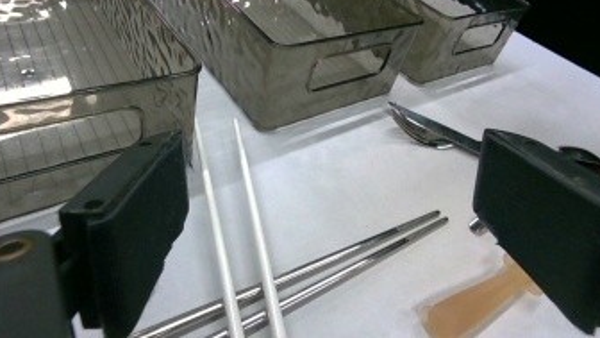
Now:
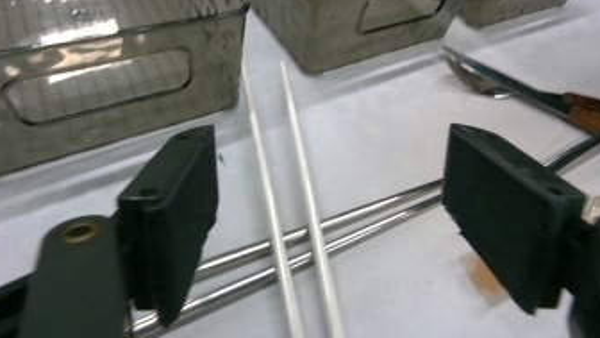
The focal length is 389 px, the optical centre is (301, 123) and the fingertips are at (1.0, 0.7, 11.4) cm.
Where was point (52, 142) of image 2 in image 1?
out of view
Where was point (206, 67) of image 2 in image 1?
[159, 125]
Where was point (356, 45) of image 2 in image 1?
[307, 102]
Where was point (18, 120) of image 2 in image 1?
out of view
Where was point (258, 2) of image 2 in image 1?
[212, 62]
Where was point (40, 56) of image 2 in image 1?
out of view
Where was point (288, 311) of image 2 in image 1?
out of view
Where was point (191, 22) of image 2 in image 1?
[144, 82]
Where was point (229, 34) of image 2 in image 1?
[182, 94]
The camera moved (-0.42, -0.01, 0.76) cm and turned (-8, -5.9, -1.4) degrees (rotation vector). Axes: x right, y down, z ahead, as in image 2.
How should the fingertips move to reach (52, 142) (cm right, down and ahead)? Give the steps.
Match in image 1: out of view, so can't triangulate
Estimated depth ≈ 19.7 cm
Right of the camera = (x - centre x) · depth / focal length = (52 - 301) · 19.7 / 389 = -12.6 cm
Down from the camera = (y - centre y) · depth / focal length = (142 - 123) · 19.7 / 389 = 1.0 cm
From the fingertips = (right, down, depth) - fingertips = (-12.6, 1.0, 19.7) - (1.0, 0.7, 11.4) = (-13.6, 0.3, 8.3) cm
Is that point where the fingertips would close? no
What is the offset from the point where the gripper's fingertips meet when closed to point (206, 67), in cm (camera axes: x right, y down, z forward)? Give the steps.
Match in image 1: (159, 125)
Lens distortion: small
Without the rotation = (159, 125) rotated by (8, 5.9, 1.4) degrees = (202, 68)
Shift in x = 202 - 206 = -4 px, too small to triangulate
Estimated depth ≈ 21.3 cm
Right of the camera = (x - centre x) · depth / focal length = (206 - 301) · 21.3 / 389 = -5.2 cm
Down from the camera = (y - centre y) · depth / focal length = (67 - 123) · 21.3 / 389 = -3.1 cm
From the fingertips = (right, down, depth) - fingertips = (-5.2, -3.1, 21.3) - (1.0, 0.7, 11.4) = (-6.2, -3.8, 9.9) cm
Is that point where the fingertips would close? no
